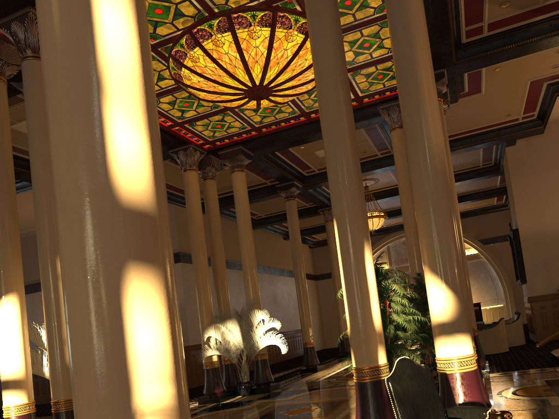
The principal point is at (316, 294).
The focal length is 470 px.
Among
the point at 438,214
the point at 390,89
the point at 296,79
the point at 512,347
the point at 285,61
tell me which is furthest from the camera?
the point at 512,347

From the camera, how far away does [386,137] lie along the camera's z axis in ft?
42.2

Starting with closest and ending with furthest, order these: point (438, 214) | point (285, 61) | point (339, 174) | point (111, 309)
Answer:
point (111, 309) < point (438, 214) < point (339, 174) < point (285, 61)

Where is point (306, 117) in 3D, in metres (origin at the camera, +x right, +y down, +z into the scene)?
(-0.29, -4.04, 10.83)

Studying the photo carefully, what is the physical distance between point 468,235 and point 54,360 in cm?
2252

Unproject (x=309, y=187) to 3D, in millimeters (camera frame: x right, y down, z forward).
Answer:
(-281, -3489, 15524)

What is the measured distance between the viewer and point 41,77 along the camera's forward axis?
618cm

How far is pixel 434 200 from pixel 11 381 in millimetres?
5677

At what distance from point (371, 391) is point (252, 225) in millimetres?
16180

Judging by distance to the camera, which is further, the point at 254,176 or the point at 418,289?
the point at 254,176

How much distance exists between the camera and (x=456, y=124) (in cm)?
1272

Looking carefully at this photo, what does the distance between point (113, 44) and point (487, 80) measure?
1070cm

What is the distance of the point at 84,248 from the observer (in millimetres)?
1424

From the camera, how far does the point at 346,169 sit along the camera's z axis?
4.74 meters

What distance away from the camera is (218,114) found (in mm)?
10202

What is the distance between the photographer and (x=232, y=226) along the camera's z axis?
1893cm

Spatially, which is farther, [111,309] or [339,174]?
[339,174]

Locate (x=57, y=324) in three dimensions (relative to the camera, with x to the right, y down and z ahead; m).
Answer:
(-3.23, 0.38, 5.93)

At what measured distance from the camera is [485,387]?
25.4 feet

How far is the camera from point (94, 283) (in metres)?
1.41

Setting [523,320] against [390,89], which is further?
[523,320]

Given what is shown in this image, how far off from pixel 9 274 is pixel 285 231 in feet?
56.5

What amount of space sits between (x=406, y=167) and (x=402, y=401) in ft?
26.5
